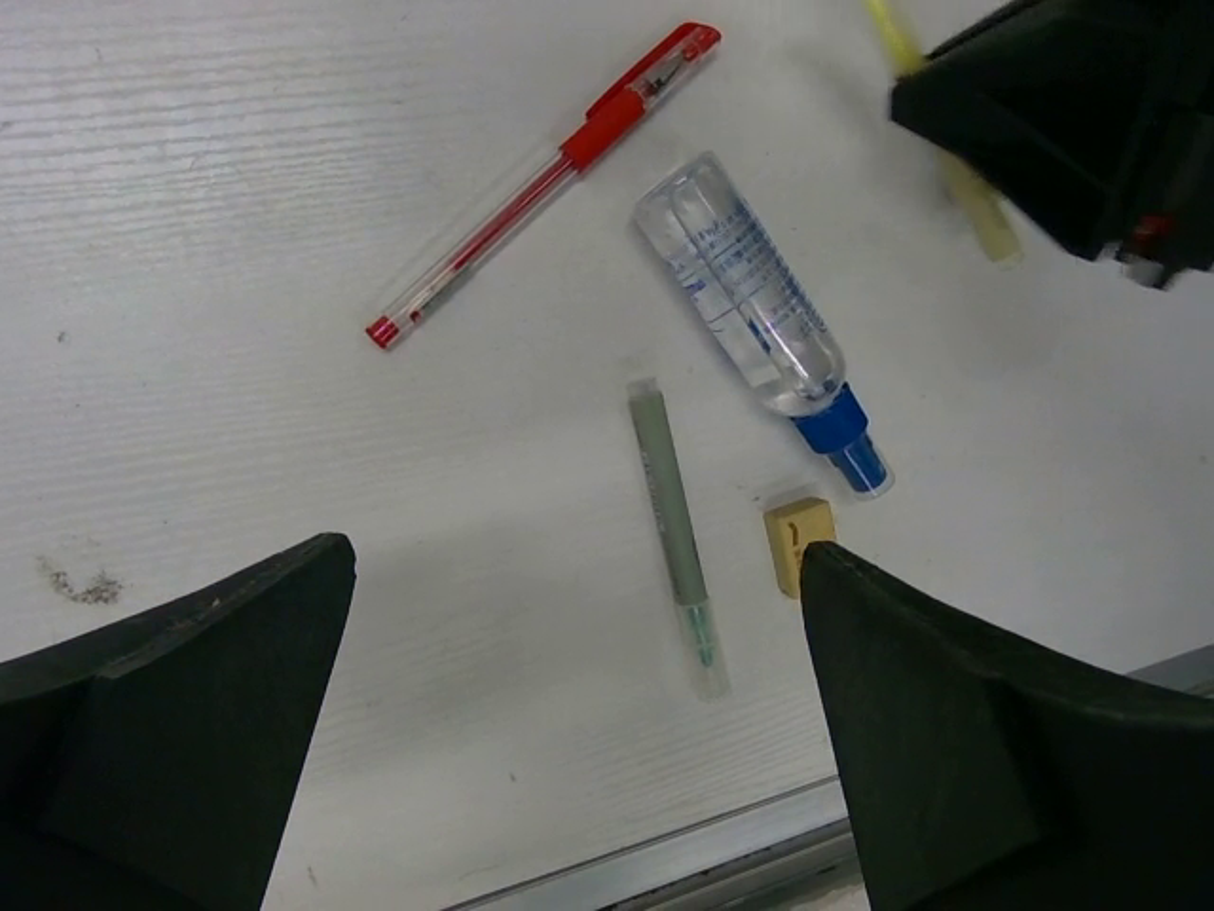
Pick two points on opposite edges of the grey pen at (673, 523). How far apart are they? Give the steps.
Physical size: about 12.0 cm
Endpoints: (641, 382), (713, 697)
Apparent size = sqrt((713 - 641)^2 + (697 - 382)^2) = 323 px
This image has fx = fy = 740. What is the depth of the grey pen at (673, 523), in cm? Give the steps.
Depth = focal length * physical size / apparent size = 740 * 12.0 / 323 = 27.5 cm
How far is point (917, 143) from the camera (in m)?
0.272
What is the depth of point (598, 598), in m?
0.260
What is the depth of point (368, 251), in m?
0.224
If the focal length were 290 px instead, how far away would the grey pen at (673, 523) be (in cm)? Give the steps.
Depth = focal length * physical size / apparent size = 290 * 12.0 / 323 = 10.8 cm
